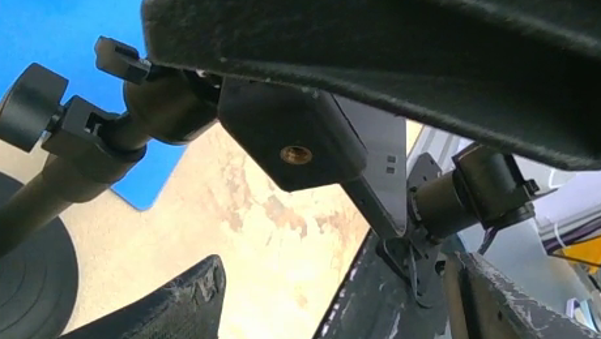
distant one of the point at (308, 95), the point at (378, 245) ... point at (378, 245)
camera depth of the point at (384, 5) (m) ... 0.083
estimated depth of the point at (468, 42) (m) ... 0.088
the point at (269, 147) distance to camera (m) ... 0.131
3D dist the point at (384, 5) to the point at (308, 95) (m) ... 0.041
